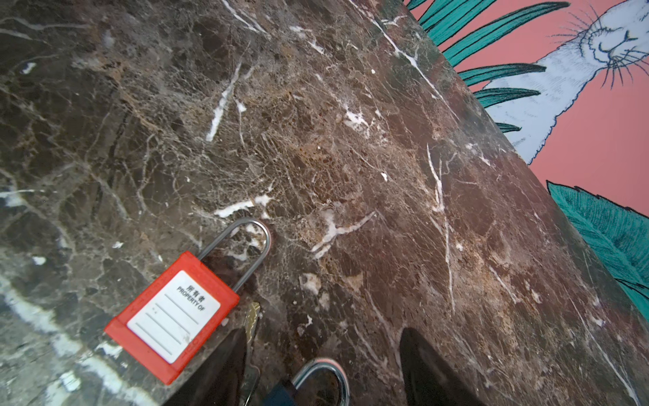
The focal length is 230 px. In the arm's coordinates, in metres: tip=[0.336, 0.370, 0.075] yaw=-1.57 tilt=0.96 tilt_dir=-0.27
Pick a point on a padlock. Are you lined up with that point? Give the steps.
Padlock: pixel (163, 327)
Spot straight below the gripper: (285, 334)
Error right in the picture ≈ -0.064 m
Error up in the picture ≈ 0.005 m
Picture right, in the arm's axes = (cos(yaw), sin(yaw)) = (cos(-1.57), sin(-1.57)) = (0.001, -1.000)
Picture up, in the arm's axes = (-sin(yaw), cos(yaw)) = (1.000, 0.001)
Move = error right * picture right + error up * picture up = -0.064 * (0.001, -1.000) + 0.005 * (1.000, 0.001) = (0.005, 0.064) m
New position = tip + move = (0.336, 0.370) + (0.005, 0.064) = (0.341, 0.434) m
Length of the move = sqrt(0.005^2 + 0.064^2) = 0.064 m
Lined up (within 0.02 m)? 0.064 >= 0.02, so no
